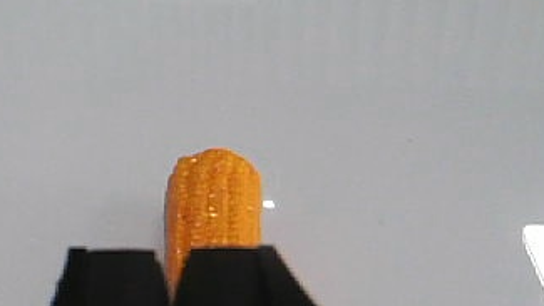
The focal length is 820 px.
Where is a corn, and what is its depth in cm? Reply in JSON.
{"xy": [215, 186], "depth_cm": 37.4}
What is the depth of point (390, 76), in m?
0.563
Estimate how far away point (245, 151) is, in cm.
48.1
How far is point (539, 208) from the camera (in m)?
0.427
